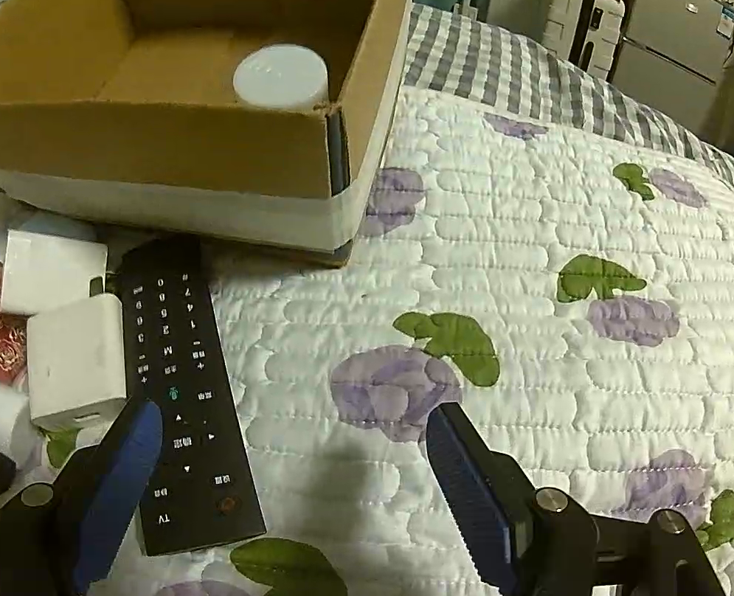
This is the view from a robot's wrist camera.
**Is it the point at column 232, row 333 or the point at column 357, row 457 that's farther from the camera?**
the point at column 232, row 333

**Work out how far the point at column 256, row 448 is from the point at column 290, row 397. Use meters.**
0.023 m

**What's the distance to the point at column 290, row 397 from the camera position? Use meters.**
0.167 m

**Can you tell how much farther the camera is from the point at column 119, row 338 than from the point at column 136, row 544? Use meters.**
0.043 m

**Does the camera see the point at column 454, row 16 at a greater distance than the point at column 256, row 448? Yes or no?**
yes

